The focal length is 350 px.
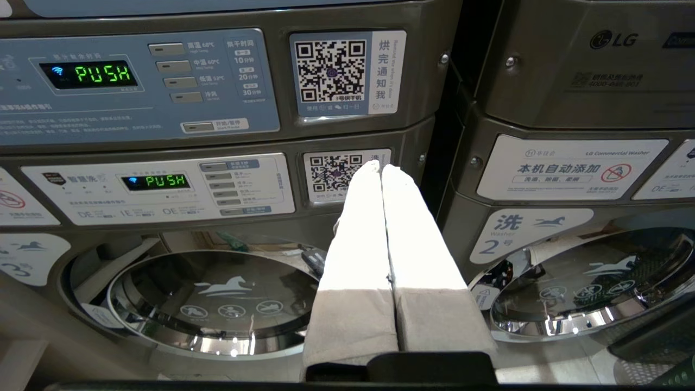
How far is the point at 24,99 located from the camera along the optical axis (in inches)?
12.60

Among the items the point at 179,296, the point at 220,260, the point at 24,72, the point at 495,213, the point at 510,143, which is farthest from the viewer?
the point at 179,296

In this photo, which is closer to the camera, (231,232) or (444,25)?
(444,25)

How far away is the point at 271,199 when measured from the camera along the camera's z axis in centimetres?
44.8

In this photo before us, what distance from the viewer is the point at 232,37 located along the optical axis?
0.289 m

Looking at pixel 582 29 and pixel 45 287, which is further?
pixel 45 287

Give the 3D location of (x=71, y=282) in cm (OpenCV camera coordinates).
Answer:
(-48.0, 14.4, 61.9)

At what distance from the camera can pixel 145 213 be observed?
450 millimetres

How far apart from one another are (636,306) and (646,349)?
18.10 inches

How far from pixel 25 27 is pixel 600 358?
1579 mm

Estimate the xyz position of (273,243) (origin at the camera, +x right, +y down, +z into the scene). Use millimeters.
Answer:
(-113, 66, 546)

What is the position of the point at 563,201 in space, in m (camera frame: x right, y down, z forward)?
(0.296, 0.002, 0.490)

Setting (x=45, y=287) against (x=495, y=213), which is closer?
(x=495, y=213)

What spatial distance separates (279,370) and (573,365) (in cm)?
95.9

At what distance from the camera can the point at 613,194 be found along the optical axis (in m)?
0.479

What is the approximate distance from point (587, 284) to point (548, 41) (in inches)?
23.52

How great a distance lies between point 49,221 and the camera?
460 millimetres

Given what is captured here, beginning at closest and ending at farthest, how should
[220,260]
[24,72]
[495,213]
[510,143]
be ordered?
[24,72]
[510,143]
[495,213]
[220,260]

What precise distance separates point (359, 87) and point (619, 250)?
0.601 m

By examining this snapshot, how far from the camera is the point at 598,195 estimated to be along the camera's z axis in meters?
0.480

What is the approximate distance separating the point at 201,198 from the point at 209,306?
14.15 inches

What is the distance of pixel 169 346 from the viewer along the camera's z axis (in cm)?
80.1

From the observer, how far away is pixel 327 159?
0.414 metres
